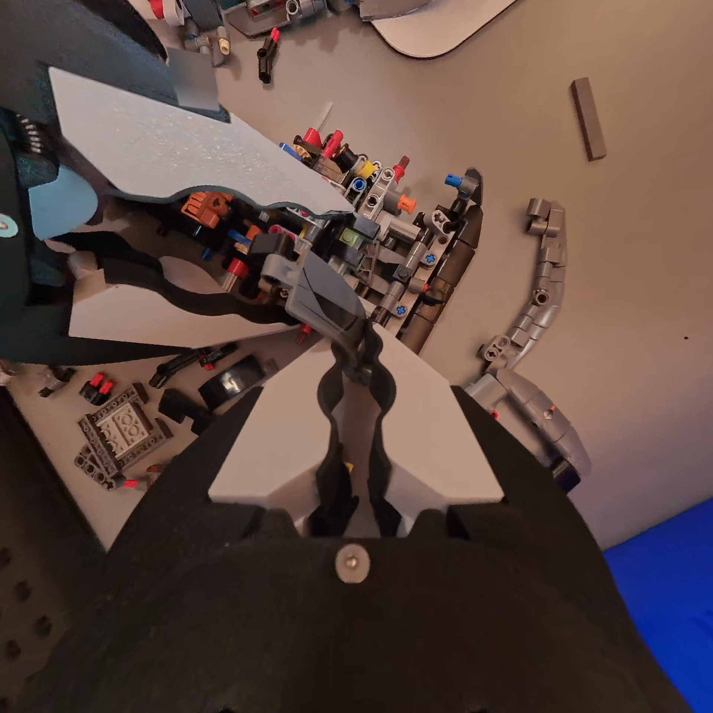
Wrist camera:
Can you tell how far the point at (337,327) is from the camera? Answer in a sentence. In this image, the depth of the point at (337,327) is roughly 11.5 cm.
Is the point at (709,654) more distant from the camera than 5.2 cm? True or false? True
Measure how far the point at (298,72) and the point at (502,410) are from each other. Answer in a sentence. In the real scene, the point at (298,72) and the point at (502,410) are separated by 24.4 cm, point to point.
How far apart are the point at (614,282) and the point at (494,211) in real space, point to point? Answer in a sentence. The distance separating the point at (614,282) and the point at (494,211) is roughly 7.8 cm.
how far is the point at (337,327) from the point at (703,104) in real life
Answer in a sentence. The distance from the point at (703,104) to the point at (337,327) is 24.8 cm.
